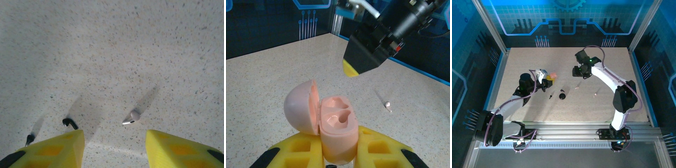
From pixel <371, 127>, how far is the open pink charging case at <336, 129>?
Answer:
approx. 0.305 metres
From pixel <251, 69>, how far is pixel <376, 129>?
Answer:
approx. 0.416 metres
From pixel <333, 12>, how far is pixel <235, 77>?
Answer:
approx. 0.622 metres
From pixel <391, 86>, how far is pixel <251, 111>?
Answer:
approx. 0.449 metres
